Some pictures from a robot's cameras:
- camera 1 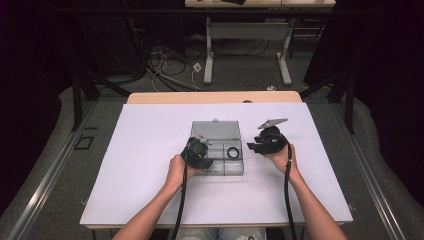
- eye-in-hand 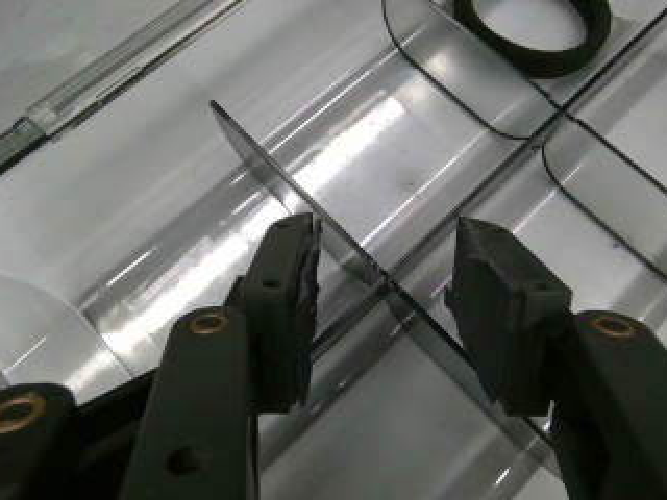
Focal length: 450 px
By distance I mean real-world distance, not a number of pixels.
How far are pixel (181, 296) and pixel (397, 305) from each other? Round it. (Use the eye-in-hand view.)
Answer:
6 centimetres
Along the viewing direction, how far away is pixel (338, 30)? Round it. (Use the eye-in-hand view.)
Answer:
14 centimetres
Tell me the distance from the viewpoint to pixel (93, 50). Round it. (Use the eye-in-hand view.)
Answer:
15 centimetres
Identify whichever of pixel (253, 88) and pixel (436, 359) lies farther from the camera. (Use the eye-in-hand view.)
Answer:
pixel (253, 88)
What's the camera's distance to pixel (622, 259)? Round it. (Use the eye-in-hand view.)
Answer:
12 centimetres
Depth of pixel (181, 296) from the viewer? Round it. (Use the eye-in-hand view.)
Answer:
12 centimetres
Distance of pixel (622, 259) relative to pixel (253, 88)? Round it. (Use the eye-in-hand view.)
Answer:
12 centimetres
